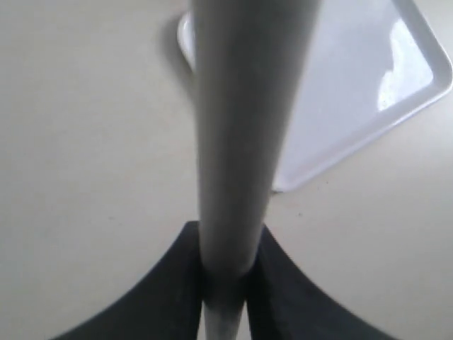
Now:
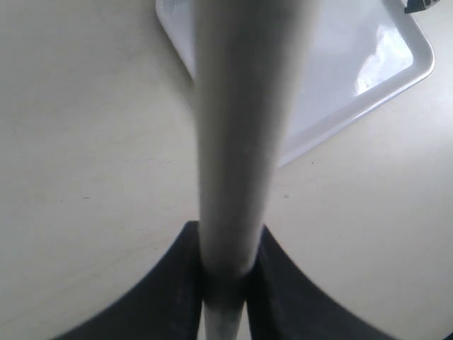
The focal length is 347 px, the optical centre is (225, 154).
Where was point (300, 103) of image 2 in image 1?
[316, 125]
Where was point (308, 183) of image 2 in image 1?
[323, 203]
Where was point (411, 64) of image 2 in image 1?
[430, 81]
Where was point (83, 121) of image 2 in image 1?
[109, 148]
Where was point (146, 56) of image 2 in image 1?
[168, 83]
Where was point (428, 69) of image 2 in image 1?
[448, 87]
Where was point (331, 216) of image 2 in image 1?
[344, 235]
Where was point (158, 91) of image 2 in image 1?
[178, 117]
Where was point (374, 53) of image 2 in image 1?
[391, 70]
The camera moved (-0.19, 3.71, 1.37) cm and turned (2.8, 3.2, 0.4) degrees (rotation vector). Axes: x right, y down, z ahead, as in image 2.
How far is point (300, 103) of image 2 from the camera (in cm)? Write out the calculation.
In image 1: (316, 125)
Lens distortion: small
Corrected for the turn = (316, 125) rotated by (-2.8, -3.2, -0.4) degrees = (295, 142)
Shift in y = 142 − 103 = 39 px
Pixels from centre = 142 − 154 = -12 px
Depth = (focal length × move down − pixels from centre × move ahead) ÷ shift = (347 × 3.71 − (-12) × 1.37) ÷ 39 = (1287.37 − (-16.44)) ÷ 39 = 1303.81 ÷ 39 = 33.4 cm
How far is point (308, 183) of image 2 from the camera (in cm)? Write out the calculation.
In image 1: (323, 203)
Lens distortion: small
Corrected for the turn = (323, 203) rotated by (-2.8, -3.2, -0.4) degrees = (303, 219)
Shift in y = 219 − 183 = 36 px
Pixels from centre = 219 − 154 = 65 px
Depth = (focal length × move down − pixels from centre × move ahead) ÷ shift = (347 × 3.71 − 65 × 1.37) ÷ 36 = (1287.37 − 89.05) ÷ 36 = 1198.32 ÷ 36 = 33.3 cm
